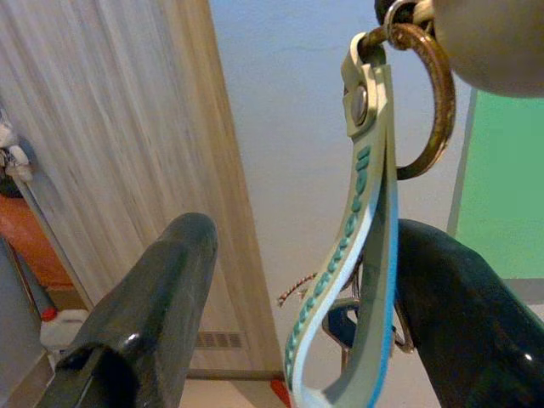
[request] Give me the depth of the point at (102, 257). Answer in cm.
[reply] 78.4 centimeters
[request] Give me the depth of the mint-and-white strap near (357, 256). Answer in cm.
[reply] 7.2 centimeters
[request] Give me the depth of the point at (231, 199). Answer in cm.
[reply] 67.7 centimeters
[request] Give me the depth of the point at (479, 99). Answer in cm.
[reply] 37.8 centimeters
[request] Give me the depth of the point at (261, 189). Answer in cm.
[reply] 49.3 centimeters
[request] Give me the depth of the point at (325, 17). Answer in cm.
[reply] 37.0 centimeters
